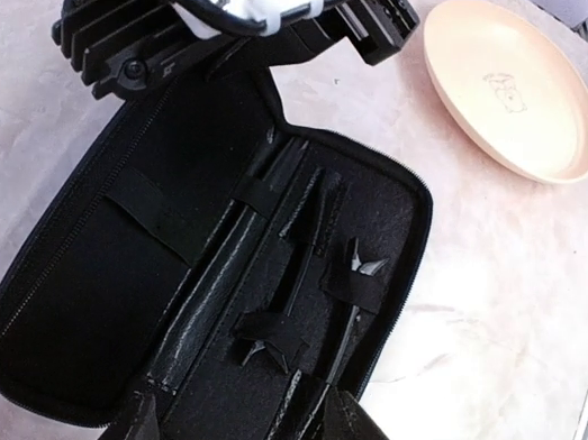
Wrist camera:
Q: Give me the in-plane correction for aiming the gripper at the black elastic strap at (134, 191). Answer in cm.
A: 4.6 left, 2.0 up
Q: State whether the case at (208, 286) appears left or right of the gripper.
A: left
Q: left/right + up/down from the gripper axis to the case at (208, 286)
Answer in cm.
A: 1.6 left, 4.5 down
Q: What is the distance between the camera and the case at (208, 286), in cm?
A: 22.0
